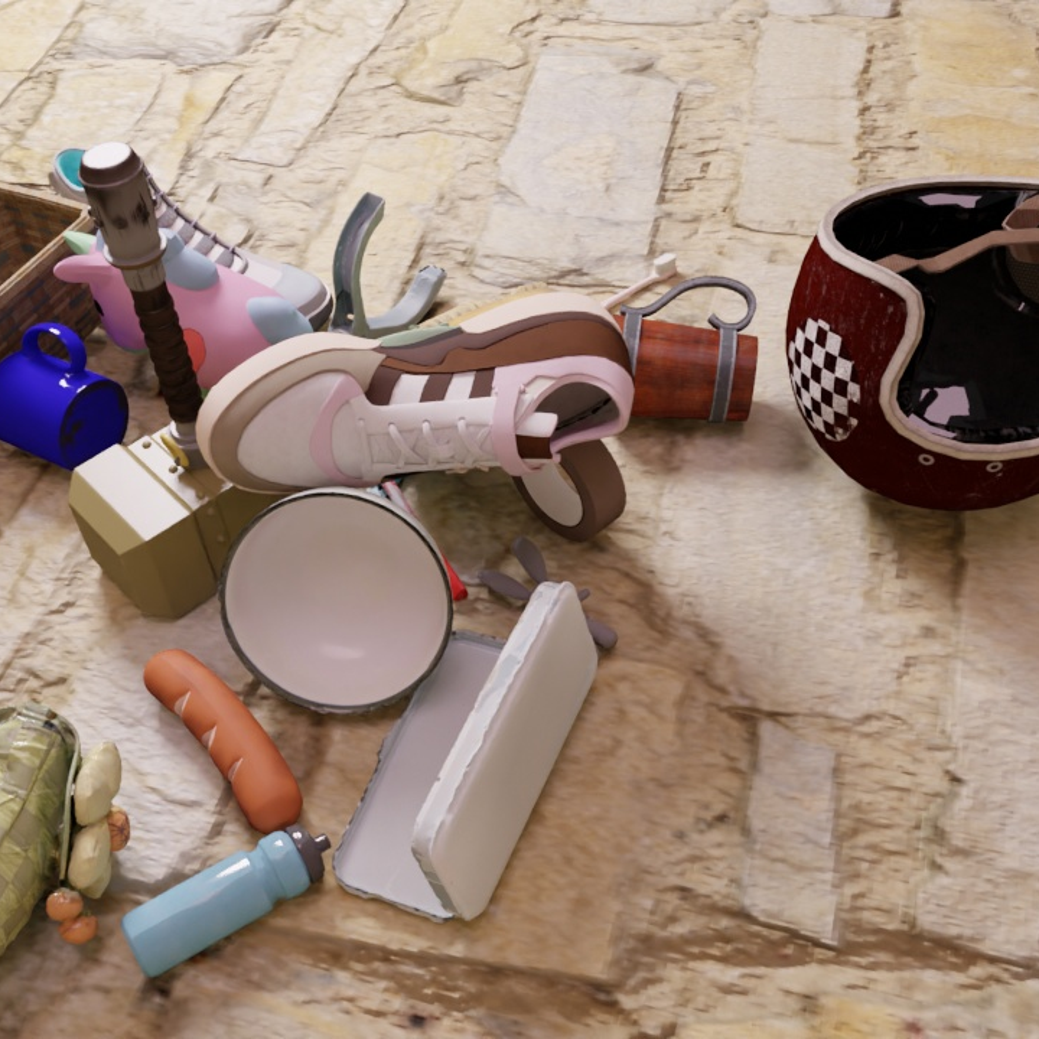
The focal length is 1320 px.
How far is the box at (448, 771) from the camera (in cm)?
80.9
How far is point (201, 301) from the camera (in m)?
1.00
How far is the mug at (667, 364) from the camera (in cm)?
102.8
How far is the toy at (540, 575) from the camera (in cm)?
91.9
